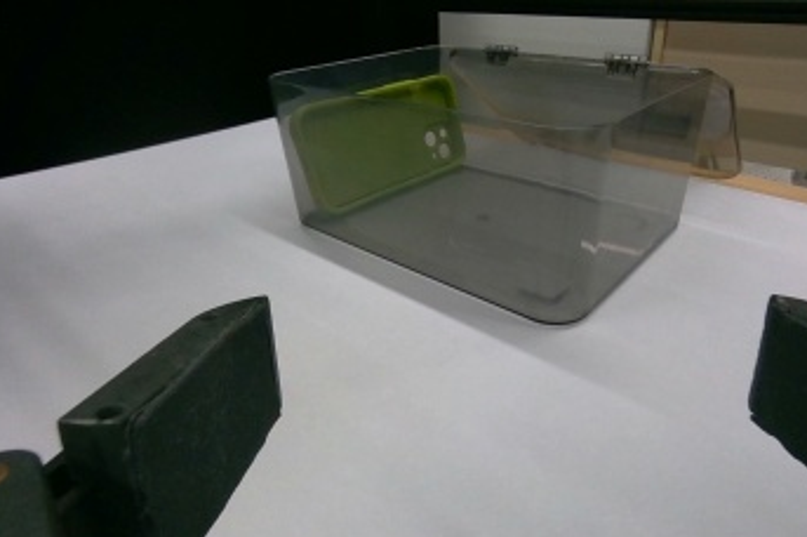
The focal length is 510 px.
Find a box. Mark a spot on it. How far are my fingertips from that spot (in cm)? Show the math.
Where the fingertips would meet: at (509, 321), depth ≈ 11.2 cm
Box: at (497, 161), depth ≈ 22.8 cm
Forward = object depth − fingertip depth = 22.8 − 11.2 = 11.6 cm
Right of the fingertips ≈ 0.4 cm
Down from the fingertips ≈ -6.3 cm
Distance = √(forward² + right² + down²) = √(11.6² + 0.4² + (-6.3)²) = 13.2 cm
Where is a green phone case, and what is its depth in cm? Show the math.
Pixel: (377, 137)
Opposite edges: (366, 90), (394, 189)
Size in the image = √((394 − 366)² + (189 − 90)²) = 103 px
Actual size ≈ 5.3 cm
Distance = focal length × actual size / size in the image = 510 × 5.3 / 103 = 26.2 cm
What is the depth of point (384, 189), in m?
0.287
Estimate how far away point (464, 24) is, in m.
1.560
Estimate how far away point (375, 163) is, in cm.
28.2
